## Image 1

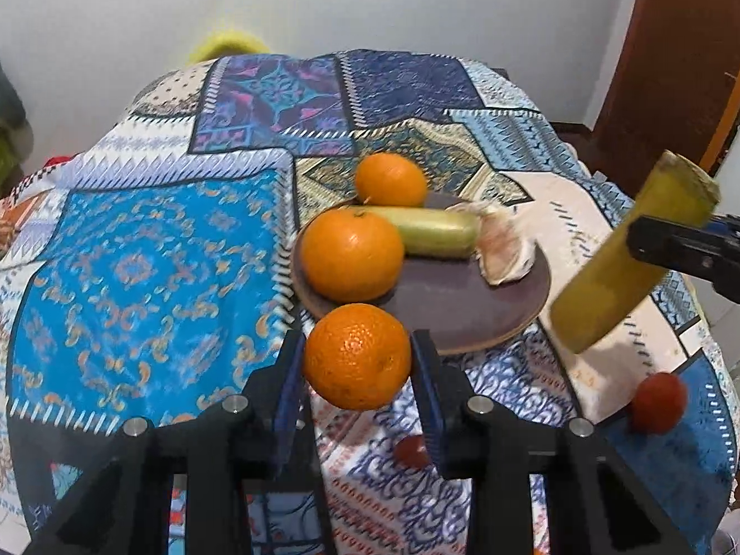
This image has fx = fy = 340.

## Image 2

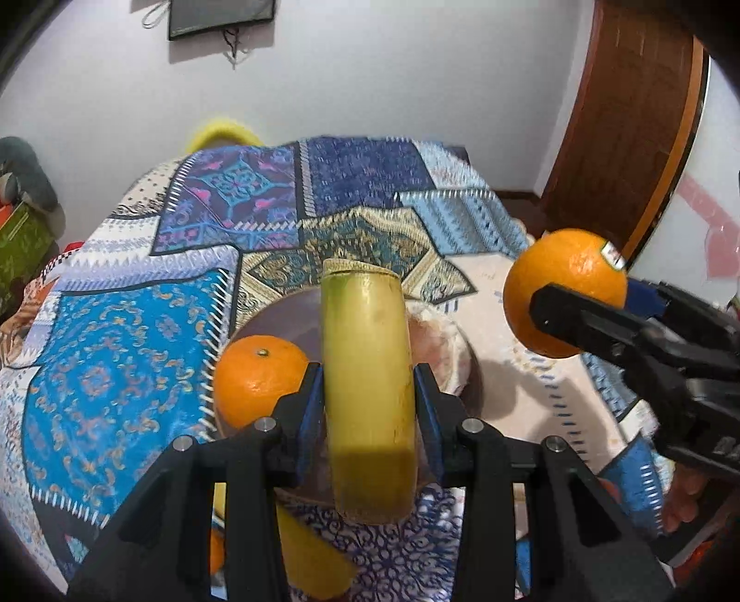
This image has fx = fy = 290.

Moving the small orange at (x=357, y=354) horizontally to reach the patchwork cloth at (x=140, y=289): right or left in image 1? left
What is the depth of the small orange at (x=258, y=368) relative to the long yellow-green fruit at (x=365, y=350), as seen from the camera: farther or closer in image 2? farther
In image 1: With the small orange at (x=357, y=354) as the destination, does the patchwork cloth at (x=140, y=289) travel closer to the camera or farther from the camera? closer
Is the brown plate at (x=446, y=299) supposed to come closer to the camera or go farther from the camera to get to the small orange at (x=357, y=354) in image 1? closer
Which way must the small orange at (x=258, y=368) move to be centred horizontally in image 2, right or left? right
